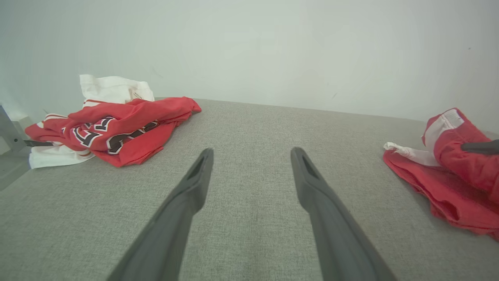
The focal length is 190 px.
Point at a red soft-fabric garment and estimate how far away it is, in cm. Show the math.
Position in the image: (122, 131)
Edge pixels: (111, 103), (118, 166)
Size in the image = sqrt((118 - 111)**2 + (166 - 103)**2) = 63 px
Actual size ~ 8.5 cm
Distance = focal length * actual size / size in the image = 190 * 8.5 / 63 = 25.6 cm
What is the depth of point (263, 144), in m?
0.307
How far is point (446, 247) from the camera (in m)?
0.194
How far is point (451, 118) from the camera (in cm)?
22.4
